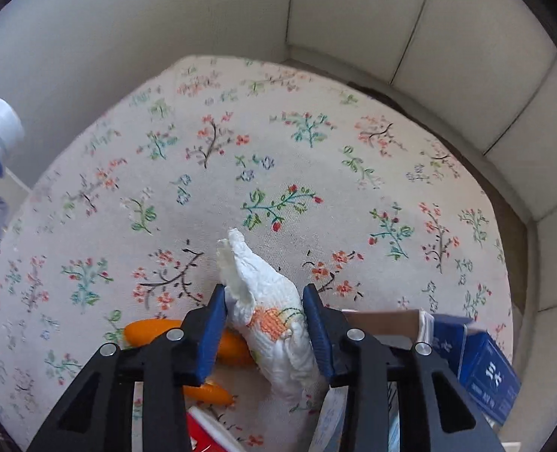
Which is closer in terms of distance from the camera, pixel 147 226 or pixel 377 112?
pixel 147 226

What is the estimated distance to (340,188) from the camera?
0.163m

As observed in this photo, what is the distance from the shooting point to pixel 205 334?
0.076m

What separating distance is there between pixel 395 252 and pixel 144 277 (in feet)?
0.572

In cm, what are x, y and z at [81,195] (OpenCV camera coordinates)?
(-17.7, -3.0, 15.2)

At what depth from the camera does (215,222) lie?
0.490 feet

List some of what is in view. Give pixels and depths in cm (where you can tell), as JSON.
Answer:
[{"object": "floral cloth", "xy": [300, 144], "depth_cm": 17.5}, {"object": "blue carton", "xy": [490, 376]}, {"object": "crumpled tissue", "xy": [270, 312], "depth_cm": 10.1}]

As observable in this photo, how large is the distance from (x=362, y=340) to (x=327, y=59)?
86.9cm

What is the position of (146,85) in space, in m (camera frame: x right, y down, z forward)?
(-0.172, -0.191, 0.229)

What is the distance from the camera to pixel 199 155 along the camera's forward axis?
6.58 inches

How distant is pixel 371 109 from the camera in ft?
0.679

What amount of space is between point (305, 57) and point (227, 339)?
0.910 m

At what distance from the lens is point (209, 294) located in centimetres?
13.4

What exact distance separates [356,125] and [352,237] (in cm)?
11.3

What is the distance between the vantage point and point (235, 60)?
0.243 meters

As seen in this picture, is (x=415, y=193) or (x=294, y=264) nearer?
(x=294, y=264)

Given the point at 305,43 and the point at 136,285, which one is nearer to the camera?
the point at 136,285

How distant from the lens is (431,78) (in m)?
0.473
